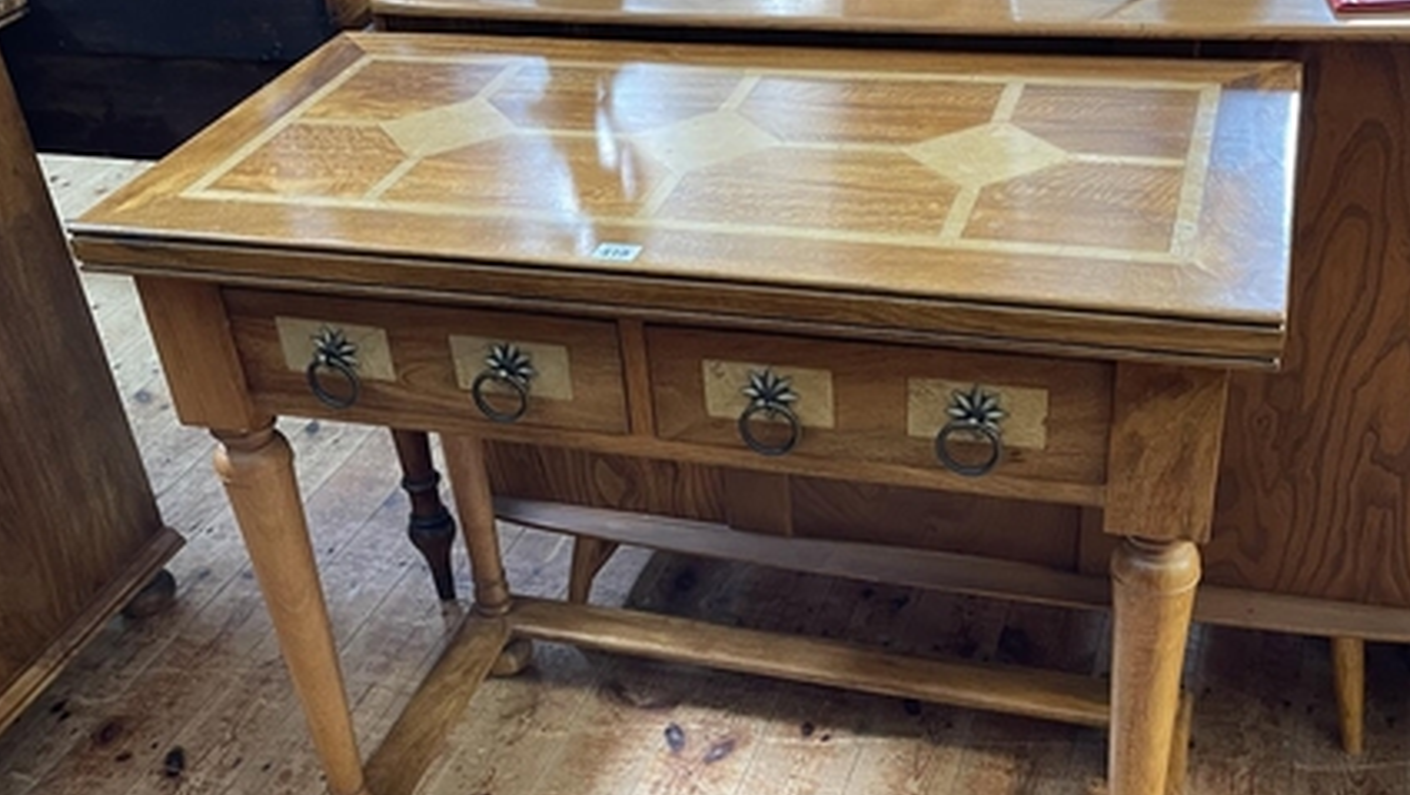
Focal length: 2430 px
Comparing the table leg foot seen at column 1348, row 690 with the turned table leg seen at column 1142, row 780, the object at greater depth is the table leg foot.
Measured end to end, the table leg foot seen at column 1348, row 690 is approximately twelve centimetres.
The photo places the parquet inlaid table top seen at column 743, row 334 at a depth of two hundred six centimetres.
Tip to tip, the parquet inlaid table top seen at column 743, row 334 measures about one hundred five centimetres.
